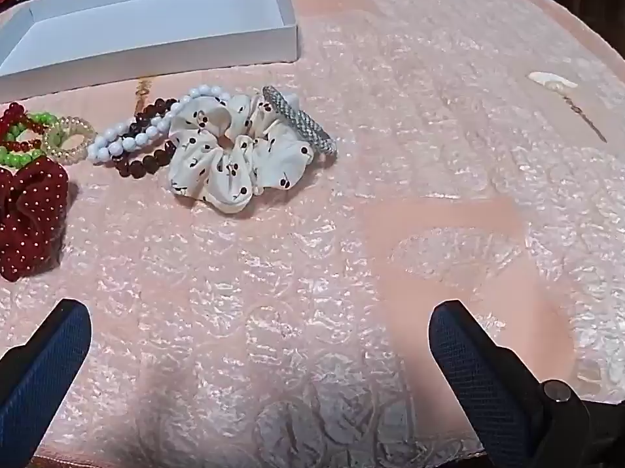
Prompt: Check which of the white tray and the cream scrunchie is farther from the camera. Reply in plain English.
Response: Of the white tray and the cream scrunchie, the one farther from the camera is the white tray.

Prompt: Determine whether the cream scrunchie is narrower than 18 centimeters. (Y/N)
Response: Y

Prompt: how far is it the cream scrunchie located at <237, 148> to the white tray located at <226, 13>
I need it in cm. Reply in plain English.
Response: distance from the cream scrunchie located at <237, 148> to the white tray located at <226, 13> is roughly 25.0 centimeters

